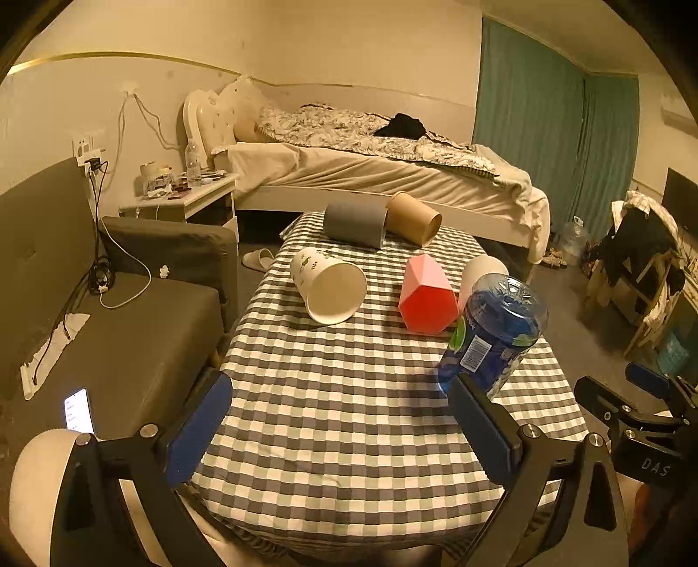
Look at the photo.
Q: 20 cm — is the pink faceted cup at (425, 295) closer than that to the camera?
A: nope
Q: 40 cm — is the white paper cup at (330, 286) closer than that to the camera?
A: yep
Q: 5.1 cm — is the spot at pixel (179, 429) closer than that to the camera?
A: nope
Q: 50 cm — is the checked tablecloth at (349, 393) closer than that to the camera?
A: yep
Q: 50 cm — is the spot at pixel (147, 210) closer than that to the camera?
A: nope
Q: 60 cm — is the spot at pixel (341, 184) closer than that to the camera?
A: nope
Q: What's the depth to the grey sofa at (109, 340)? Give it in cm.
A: 46.3
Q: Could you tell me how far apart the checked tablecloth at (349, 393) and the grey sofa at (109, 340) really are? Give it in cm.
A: 60.8
